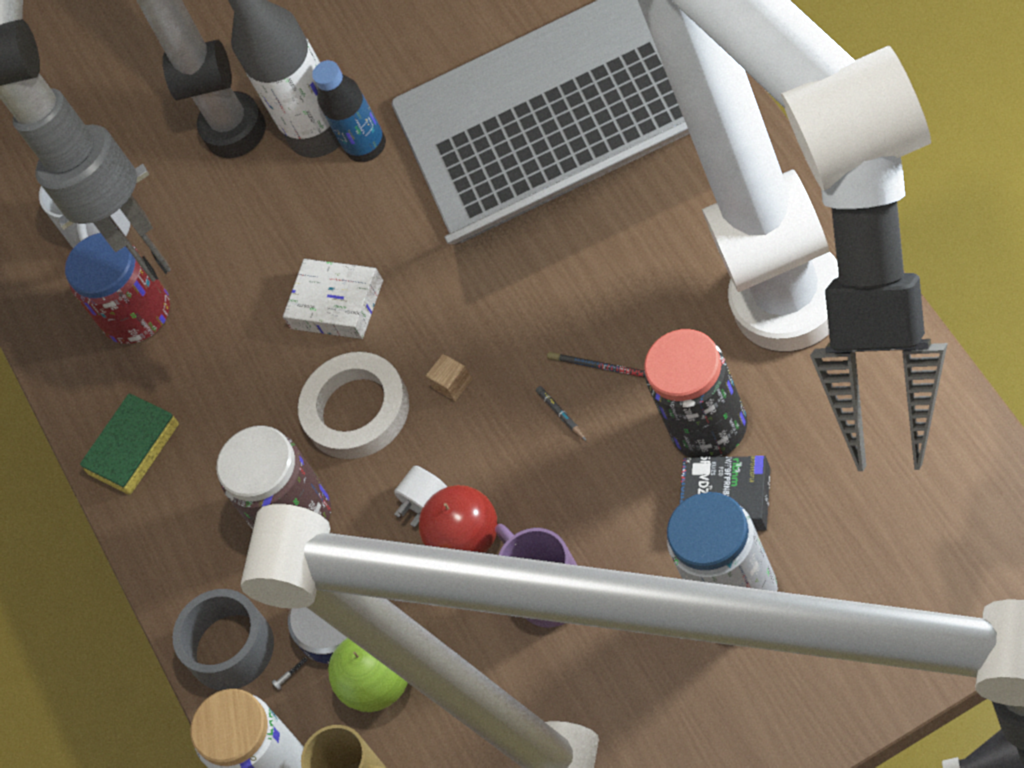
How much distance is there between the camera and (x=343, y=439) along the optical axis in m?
2.930

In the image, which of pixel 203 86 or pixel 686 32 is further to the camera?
pixel 203 86

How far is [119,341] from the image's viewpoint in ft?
10.118

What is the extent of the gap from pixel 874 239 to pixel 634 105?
731mm

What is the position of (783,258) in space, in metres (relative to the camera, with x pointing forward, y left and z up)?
(2.744, -0.267, 0.123)

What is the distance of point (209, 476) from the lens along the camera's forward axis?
298.0 cm

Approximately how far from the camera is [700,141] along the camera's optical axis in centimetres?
264.3

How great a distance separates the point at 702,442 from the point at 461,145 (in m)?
0.502

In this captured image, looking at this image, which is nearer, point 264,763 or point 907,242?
point 264,763

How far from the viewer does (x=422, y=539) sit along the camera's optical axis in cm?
282.0

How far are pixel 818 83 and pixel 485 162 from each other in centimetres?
77.7

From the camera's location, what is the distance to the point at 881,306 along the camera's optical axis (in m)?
2.383

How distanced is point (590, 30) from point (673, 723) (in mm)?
836

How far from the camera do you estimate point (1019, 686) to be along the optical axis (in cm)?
208.1

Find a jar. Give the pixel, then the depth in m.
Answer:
[242,733], 2.661 m

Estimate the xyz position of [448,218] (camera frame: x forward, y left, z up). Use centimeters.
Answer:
(304.5, 6.9, 18.1)

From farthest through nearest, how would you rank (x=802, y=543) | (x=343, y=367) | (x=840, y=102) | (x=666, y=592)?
(x=343, y=367)
(x=802, y=543)
(x=840, y=102)
(x=666, y=592)

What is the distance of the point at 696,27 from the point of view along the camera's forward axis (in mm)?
2526
